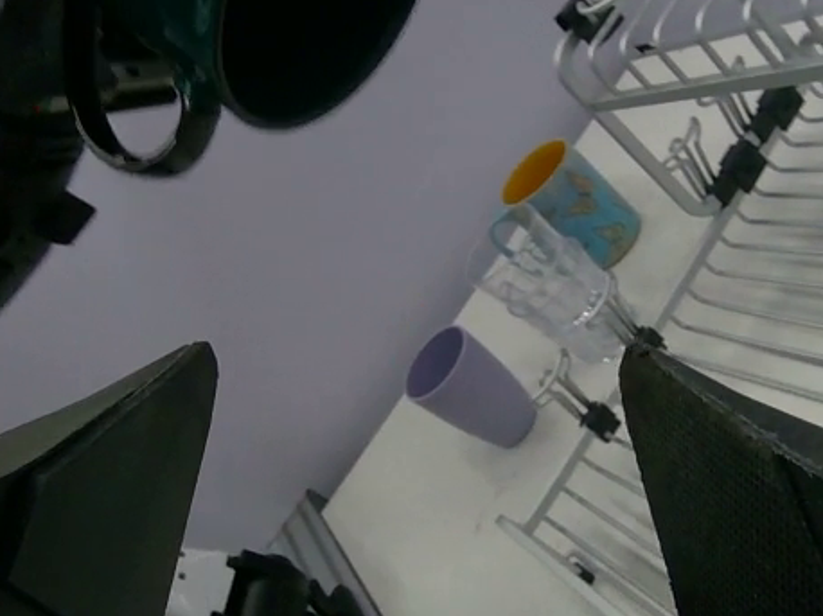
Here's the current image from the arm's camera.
Query: Does nudging the teal mug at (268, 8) on its right side, as the camera sees it, move it farther or closer, relative to the purple cup?
a: closer
b: farther
Result: b: farther
Query: With the origin at the purple cup and x increasing to the right in the image, is the teal mug's x coordinate negative or positive?
a: negative
b: positive
Result: a: negative
Query: In 'the teal mug is ___ the camera than the purple cup', which phrase, farther from or closer to, would make the sentence wrong?
a: closer to
b: farther from
Result: b: farther from
Query: If the image is revealed gradually from the bottom up, which of the teal mug or the purple cup appears last?
a: the purple cup
b: the teal mug
Result: b: the teal mug
